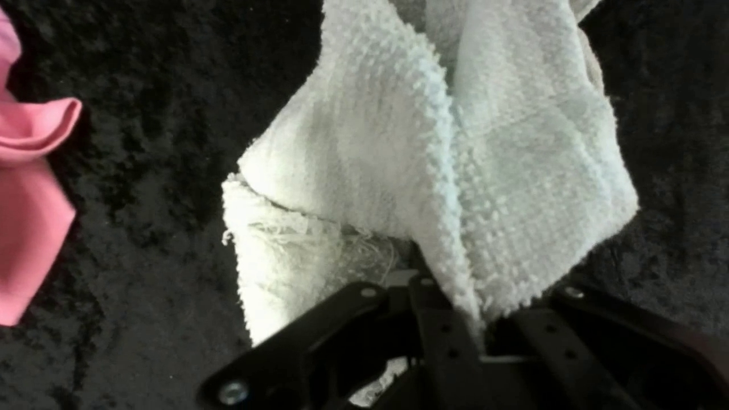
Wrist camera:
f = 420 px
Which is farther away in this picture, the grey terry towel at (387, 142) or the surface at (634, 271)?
The surface at (634, 271) is farther.
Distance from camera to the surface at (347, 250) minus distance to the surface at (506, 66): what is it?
About 2.2 cm further away.
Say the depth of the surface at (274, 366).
Roughly 9.1 cm from the viewpoint.
